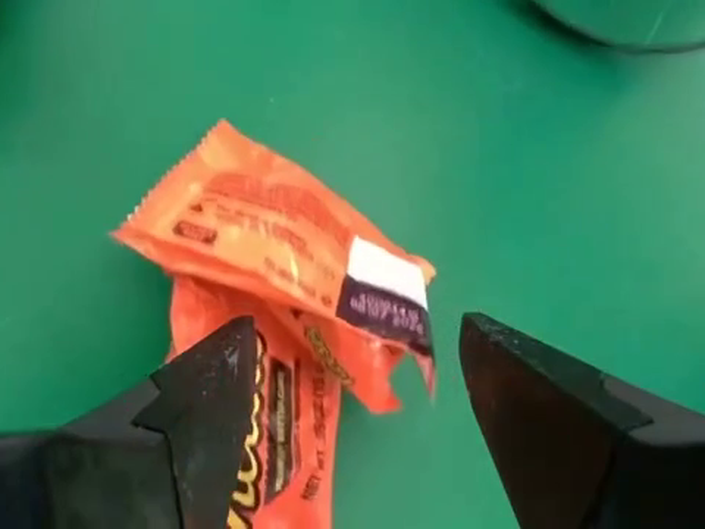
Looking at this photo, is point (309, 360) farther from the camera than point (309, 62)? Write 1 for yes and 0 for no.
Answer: 0
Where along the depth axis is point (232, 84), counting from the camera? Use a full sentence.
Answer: In this image, the depth of point (232, 84) is roughly 146mm.
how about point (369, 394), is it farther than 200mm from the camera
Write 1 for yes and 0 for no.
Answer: 0
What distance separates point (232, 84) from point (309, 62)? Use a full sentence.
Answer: Point (232, 84) and point (309, 62) are 27mm apart.
